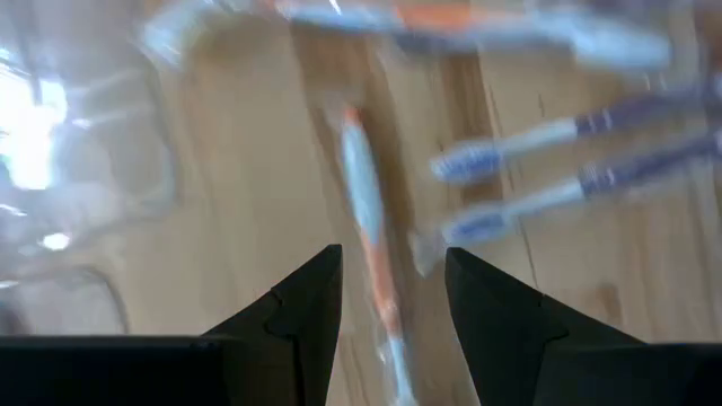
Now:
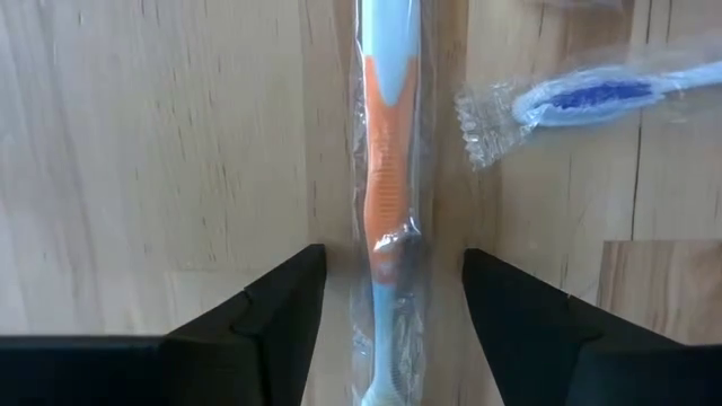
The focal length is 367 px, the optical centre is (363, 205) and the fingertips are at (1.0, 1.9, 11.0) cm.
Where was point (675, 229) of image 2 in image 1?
[564, 283]
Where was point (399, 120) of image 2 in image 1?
[381, 253]
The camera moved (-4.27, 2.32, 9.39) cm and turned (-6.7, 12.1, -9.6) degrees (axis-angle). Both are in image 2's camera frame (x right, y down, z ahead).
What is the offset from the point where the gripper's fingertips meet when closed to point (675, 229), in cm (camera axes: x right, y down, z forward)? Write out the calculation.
Match in image 1: (564, 283)
Lens distortion: small
Without the rotation = (564, 283) rotated by (6.7, -12.1, 9.6) degrees = (459, 258)
Disparity in x = 459 − 675 = -216 px
Pixels from centre = 459 − 363 = 96 px
Depth = (focal length × move right − pixels from centre × move ahead) / disparity = (367 × (-4.27) − 96 × 9.39) / (-216) = (-1567.09 − 901.44) / (-216) = -2468.53 / (-216) = 11.4 cm
Right of the camera = (x − centre x) × depth / focal length = (675 − 363) × 11.4 / 367 = 9.7 cm
Down from the camera = (y − centre y) × depth / focal length = (229 − 205) × 11.4 / 367 = 0.7 cm
Offset = (right, down, depth) − fingertips = (9.7, 0.7, 11.4) − (1.0, 1.9, 11.0) = (8.7, -1.2, 0.4) cm
Between the fingers? no
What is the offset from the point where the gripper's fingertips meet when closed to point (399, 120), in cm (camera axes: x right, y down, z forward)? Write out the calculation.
Match in image 1: (381, 253)
Lens distortion: small
Without the rotation = (381, 253) rotated by (6.7, -12.1, 9.6) degrees = (299, 206)
Disparity in x = 299 − 399 = -100 px
Pixels from centre = 299 − 363 = -64 px
Depth = (focal length × move right − pixels from centre × move ahead) / disparity = (367 × (-4.27) − (-64) × 9.39) / (-100) = (-1567.09 − (-600.96)) / (-100) = -966.13 / (-100) = 9.7 cm
Right of the camera = (x − centre x) × depth / focal length = (399 − 363) × 9.7 / 367 = 1.0 cm
Down from the camera = (y − centre y) × depth / focal length = (120 − 205) × 9.7 / 367 = -2.2 cm
Offset = (right, down, depth) − fingertips = (1.0, -2.2, 9.7) − (1.0, 1.9, 11.0) = (0.0, -4.1, -1.3) cm
Between the fingers? no
